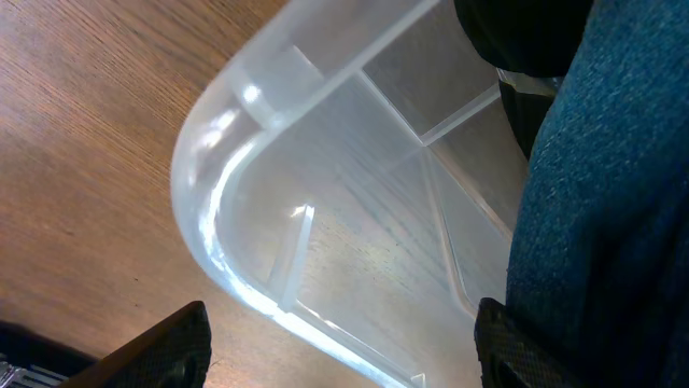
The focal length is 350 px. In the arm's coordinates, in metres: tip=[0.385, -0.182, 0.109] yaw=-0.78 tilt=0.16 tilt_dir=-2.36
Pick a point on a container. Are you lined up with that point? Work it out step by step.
Container: pixel (350, 163)
Spot straight below the gripper: (344, 131)
Error right in the image ≈ 0.003 m
Error up in the image ≈ -0.020 m
Image right, in the arm's axes = (cos(yaw), sin(yaw)) = (cos(-0.78), sin(-0.78)) = (0.711, -0.703)
Image up, in the arm's axes = (-sin(yaw), cos(yaw)) = (0.703, 0.711)
Move = error right × image right + error up × image up = 0.003 × (0.711, -0.703) + (-0.020) × (0.703, 0.711) = (-0.012, -0.016) m
Target = tip + move = (0.385, -0.182) + (-0.012, -0.016) = (0.373, -0.198) m
Length of the move = √((-0.012)² + (-0.016)²) = 0.02000 m
Lined up (within 0.02 m)? 0.02000 ≥ 0.02, so no
